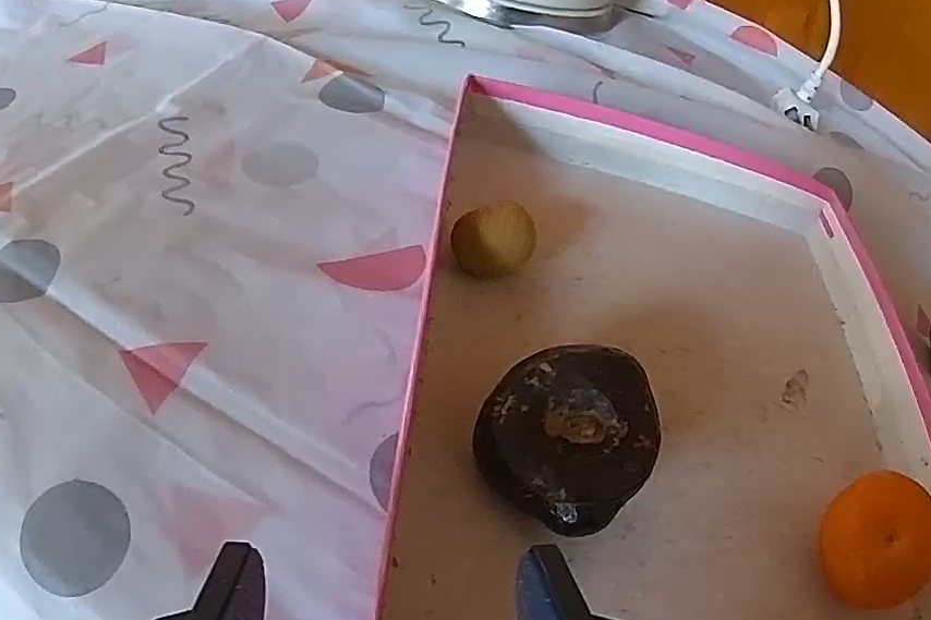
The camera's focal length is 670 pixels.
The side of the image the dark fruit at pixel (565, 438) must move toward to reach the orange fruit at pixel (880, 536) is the right.
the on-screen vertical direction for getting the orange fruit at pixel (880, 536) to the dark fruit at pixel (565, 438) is up
